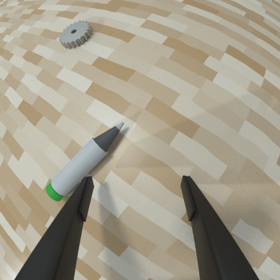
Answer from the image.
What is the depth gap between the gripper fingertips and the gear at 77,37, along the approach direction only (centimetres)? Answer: I'd say 11.5 centimetres.
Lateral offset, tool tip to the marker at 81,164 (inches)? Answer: About 1.7 inches to the left.
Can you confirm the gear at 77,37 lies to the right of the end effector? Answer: No.
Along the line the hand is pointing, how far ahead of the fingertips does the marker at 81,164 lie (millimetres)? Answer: 9 millimetres or so.
